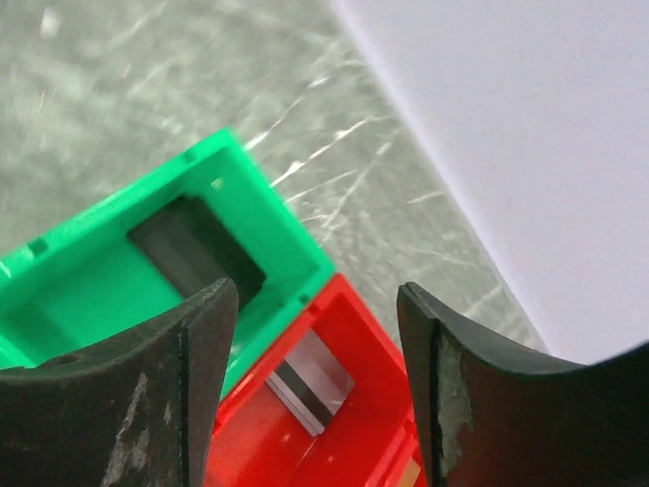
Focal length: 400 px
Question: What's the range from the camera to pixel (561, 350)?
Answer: 54.4cm.

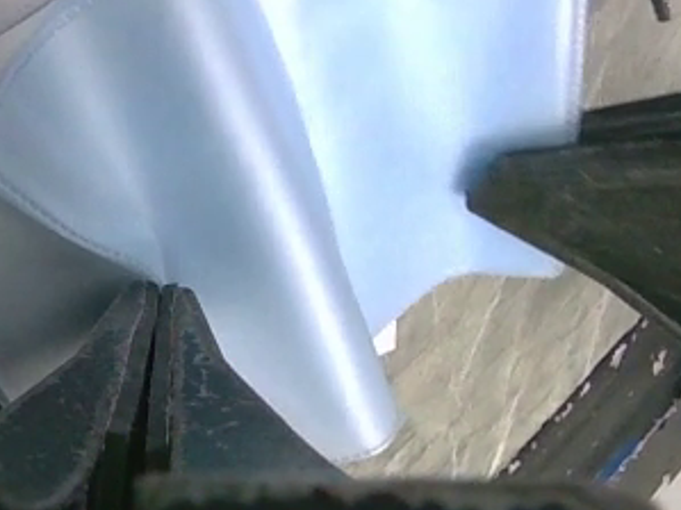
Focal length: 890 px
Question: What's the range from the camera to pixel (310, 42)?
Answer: 13.3cm.

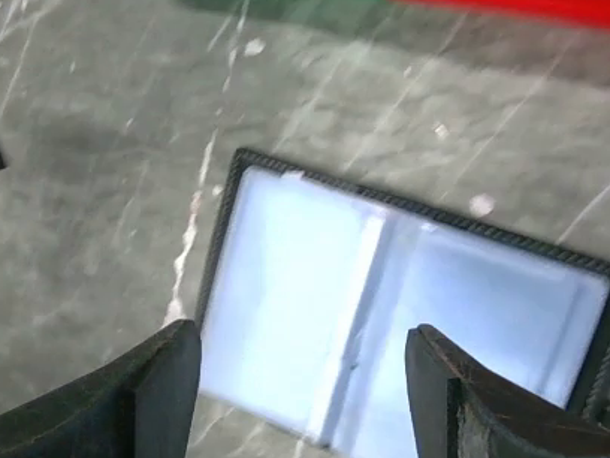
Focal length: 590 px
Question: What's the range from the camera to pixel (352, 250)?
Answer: 21.7cm.

